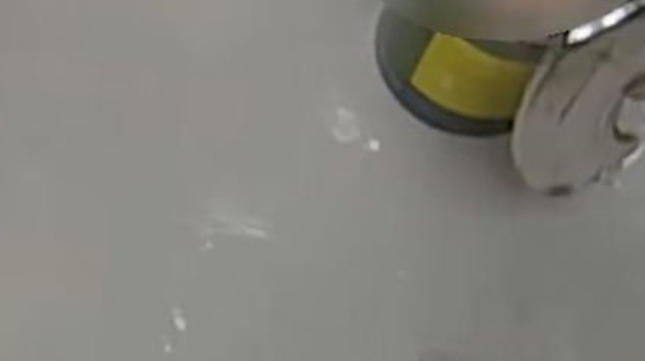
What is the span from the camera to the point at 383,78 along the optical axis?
39.21 inches

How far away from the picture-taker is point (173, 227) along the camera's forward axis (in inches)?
36.97

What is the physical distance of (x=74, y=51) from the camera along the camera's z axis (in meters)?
0.97

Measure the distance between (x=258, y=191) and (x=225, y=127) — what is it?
6.4 centimetres

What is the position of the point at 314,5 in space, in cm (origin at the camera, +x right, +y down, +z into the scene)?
(-0.7, -15.4, 101.2)

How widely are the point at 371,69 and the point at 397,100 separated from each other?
3.5 cm

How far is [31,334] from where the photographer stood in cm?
89.4

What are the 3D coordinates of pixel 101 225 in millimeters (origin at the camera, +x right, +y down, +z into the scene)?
(-180, 37, 930)

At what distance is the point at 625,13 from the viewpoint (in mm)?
819

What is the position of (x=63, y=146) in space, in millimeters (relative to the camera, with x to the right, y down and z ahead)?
(-217, -29, 950)

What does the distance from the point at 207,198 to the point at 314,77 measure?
0.14 meters

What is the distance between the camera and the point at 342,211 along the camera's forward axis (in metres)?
0.96

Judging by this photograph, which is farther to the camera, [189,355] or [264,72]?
[264,72]

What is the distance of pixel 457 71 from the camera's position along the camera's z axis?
2.966 feet

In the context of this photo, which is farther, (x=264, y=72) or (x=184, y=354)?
(x=264, y=72)

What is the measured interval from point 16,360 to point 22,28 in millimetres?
288

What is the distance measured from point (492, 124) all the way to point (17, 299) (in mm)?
420

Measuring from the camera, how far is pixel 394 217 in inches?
37.71

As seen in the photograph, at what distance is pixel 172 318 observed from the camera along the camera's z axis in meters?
0.91

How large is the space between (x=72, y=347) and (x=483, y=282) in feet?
1.10
